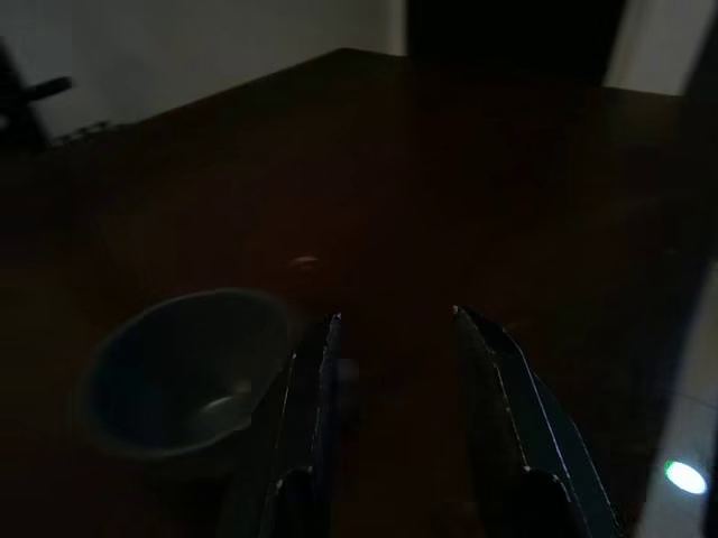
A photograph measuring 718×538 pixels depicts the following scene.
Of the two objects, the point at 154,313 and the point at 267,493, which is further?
the point at 154,313

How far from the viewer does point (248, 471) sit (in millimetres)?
68

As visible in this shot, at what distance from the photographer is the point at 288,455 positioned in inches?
2.67

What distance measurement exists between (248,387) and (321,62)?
0.722m

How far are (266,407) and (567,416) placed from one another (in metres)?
0.049

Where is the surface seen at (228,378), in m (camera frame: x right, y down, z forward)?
(-0.070, 0.059, 0.238)

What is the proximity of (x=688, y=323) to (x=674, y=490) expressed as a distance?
114mm

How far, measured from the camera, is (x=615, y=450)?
0.213 meters

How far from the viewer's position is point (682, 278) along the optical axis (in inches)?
11.96

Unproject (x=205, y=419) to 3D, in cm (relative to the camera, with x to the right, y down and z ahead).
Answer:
(-7.9, 7.7, 23.0)

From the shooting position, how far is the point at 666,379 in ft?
0.798

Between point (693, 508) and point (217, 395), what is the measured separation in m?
0.221

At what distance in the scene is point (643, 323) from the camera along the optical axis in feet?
0.901

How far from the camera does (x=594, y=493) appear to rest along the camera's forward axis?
0.063m

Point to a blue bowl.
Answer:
[185,370]

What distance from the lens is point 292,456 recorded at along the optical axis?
0.068m

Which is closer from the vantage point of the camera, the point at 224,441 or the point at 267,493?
the point at 267,493

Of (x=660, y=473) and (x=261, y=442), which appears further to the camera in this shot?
(x=660, y=473)
